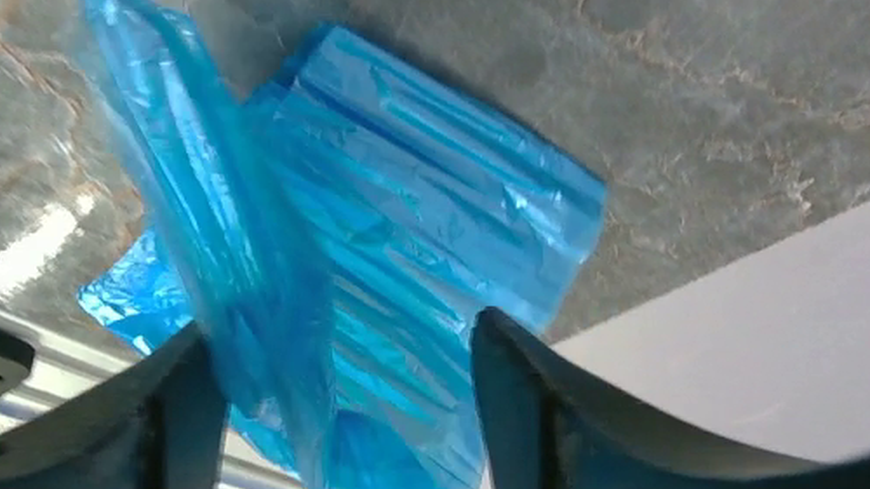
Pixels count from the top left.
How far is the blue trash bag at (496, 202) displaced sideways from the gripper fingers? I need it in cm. right: 4
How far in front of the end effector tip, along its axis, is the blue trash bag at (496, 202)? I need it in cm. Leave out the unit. 4
